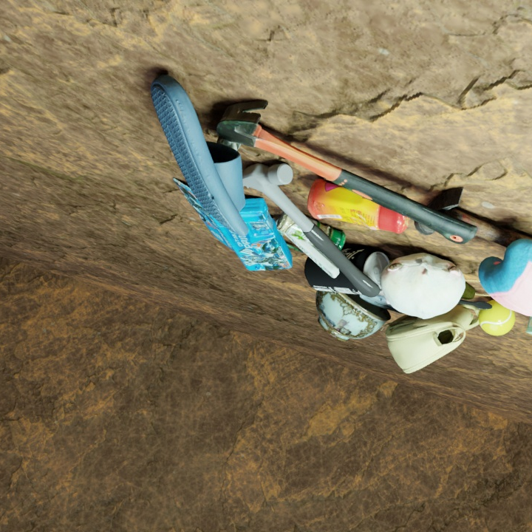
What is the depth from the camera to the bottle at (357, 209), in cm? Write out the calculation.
Edges: (309, 191), (404, 231)
Real size across the view ≈ 13.8 cm
Size in the image = √((404 − 309)² + (231 − 191)²) = 103 px
Focal length ≈ 680 px
Distance from the camera = focal length × real size / size in the image = 680 × 13.8 / 103 = 91.1 cm
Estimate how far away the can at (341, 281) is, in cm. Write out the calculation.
Edges: (304, 263), (381, 273)
Real size across the view ≈ 13.6 cm
Size in the image = √((381 − 304)² + (273 − 263)²) = 78 px
Distance from the camera = focal length × real size / size in the image = 680 × 13.6 / 78 = 118.6 cm
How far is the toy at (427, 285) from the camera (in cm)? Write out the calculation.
Edges: (379, 284), (465, 284)
Real size across the view ≈ 14.2 cm
Size in the image = 465 − 379 = 86 px
Distance from the camera = focal length × real size / size in the image = 680 × 14.2 / 86 = 112.3 cm
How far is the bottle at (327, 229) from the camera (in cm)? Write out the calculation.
Edges: (277, 226), (345, 241)
Real size across the view ≈ 11.3 cm
Size in the image = √((345 − 277)² + (241 − 226)²) = 70 px
Distance from the camera = focal length × real size / size in the image = 680 × 11.3 / 70 = 109.8 cm
